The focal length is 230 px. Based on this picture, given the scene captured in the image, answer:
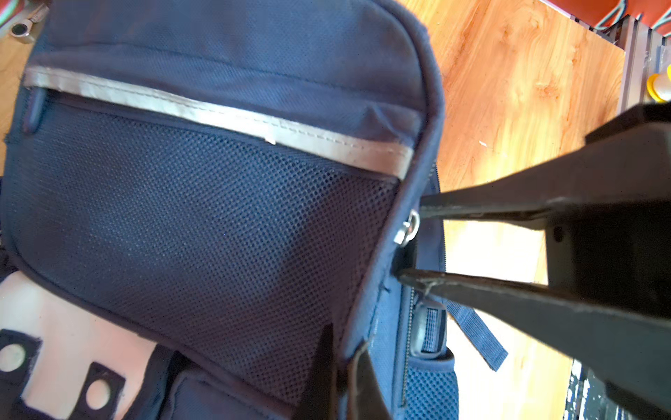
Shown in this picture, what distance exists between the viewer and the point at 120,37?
0.102m

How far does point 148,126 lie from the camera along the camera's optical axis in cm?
10.2

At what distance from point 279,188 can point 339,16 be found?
0.058 metres

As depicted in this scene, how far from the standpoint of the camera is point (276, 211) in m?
0.092

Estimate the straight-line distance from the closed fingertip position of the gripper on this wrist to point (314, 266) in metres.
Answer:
0.030

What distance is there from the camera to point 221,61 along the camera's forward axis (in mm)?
90

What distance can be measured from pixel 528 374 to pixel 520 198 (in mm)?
291

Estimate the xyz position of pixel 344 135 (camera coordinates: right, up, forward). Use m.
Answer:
(0.002, 0.021, 0.079)

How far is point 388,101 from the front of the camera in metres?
0.076

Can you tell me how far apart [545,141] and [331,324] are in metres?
0.402

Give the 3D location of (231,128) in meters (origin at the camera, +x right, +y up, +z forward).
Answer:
(-0.042, 0.027, 0.091)

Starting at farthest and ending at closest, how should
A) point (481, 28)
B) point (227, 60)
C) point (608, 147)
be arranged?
point (481, 28), point (227, 60), point (608, 147)

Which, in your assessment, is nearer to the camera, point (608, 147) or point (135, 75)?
point (608, 147)

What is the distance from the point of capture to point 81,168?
4.39 inches

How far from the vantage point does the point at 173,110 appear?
3.77 inches

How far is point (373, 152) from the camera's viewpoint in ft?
0.248

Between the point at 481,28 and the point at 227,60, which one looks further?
the point at 481,28

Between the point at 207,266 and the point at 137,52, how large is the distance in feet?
0.294

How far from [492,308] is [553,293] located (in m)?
0.019

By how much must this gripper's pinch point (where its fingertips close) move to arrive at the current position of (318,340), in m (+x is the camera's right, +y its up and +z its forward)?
(-0.007, 0.002, -0.005)

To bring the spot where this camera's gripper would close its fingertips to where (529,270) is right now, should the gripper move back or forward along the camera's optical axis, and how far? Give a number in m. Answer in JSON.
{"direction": "forward", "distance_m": 0.191}

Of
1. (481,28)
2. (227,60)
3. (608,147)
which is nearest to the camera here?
(608,147)

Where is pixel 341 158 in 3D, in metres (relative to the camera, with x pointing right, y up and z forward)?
(0.001, 0.014, 0.081)

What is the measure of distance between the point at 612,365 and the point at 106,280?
19.0 cm

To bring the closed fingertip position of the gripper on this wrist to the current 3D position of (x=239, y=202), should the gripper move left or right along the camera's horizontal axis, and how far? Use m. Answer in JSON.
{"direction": "left", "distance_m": 0.040}

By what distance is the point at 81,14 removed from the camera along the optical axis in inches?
4.40
